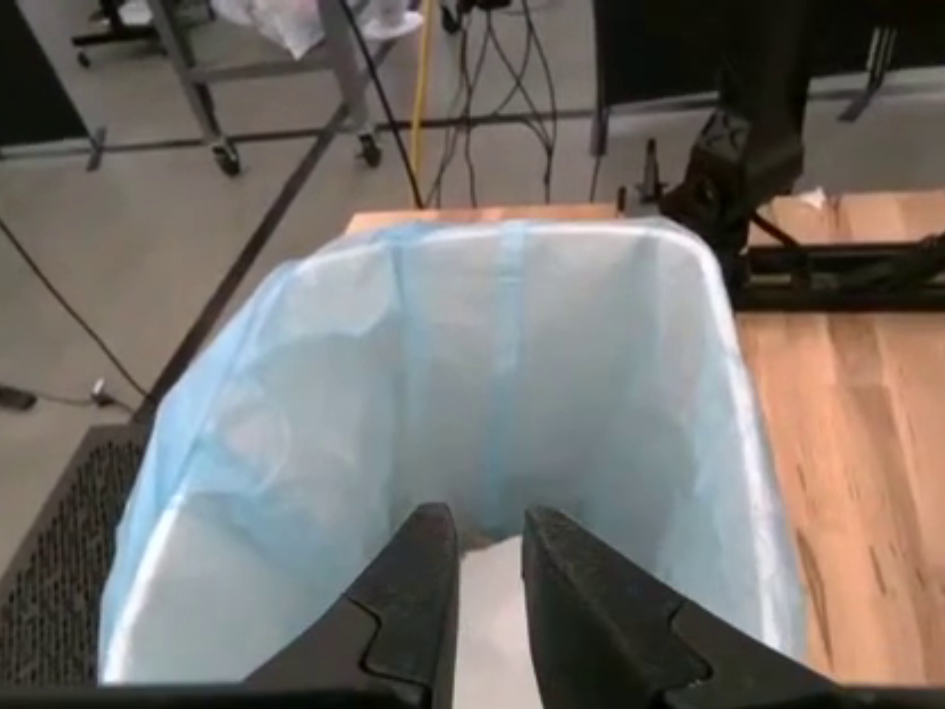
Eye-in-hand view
The light-blue bag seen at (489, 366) lies ahead of the gripper tips, along the gripper axis, by 21.5 cm.
